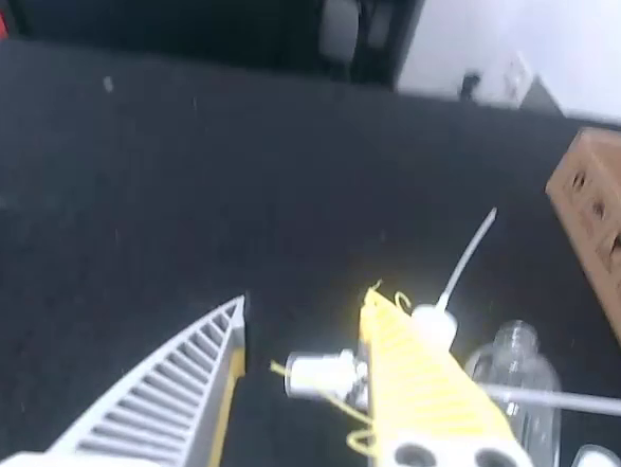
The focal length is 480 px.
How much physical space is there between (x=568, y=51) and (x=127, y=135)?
1.427 meters

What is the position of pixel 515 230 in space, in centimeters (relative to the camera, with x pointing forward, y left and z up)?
(36.7, -15.4, 0.2)

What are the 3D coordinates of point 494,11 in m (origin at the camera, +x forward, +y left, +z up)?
(1.777, -0.670, 0.810)

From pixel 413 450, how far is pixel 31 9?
2.399 ft

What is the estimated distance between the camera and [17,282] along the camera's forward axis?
0.881 feet

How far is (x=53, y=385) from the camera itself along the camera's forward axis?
0.751ft

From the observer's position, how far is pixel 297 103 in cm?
46.5

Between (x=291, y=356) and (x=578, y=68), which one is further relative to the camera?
(x=578, y=68)

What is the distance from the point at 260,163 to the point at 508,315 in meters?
0.210

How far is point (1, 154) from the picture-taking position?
34.8 centimetres

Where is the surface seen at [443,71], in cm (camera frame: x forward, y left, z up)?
(194.4, -53.2, 64.7)

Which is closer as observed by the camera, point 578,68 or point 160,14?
point 160,14

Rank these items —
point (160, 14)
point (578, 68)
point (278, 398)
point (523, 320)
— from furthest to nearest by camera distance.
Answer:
point (578, 68)
point (160, 14)
point (523, 320)
point (278, 398)

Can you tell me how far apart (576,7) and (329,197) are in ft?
4.601

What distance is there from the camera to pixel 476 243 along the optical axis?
34.8 cm

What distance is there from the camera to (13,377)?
0.753 feet

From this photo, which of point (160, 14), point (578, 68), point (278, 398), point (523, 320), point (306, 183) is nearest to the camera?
point (278, 398)

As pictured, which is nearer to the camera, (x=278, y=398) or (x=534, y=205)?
(x=278, y=398)

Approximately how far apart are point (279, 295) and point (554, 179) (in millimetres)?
259

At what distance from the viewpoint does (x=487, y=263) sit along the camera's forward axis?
0.334 metres

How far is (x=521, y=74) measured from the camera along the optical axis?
1.655 m

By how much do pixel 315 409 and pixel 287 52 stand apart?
1.919ft

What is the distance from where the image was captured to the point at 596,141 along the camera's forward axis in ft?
1.209
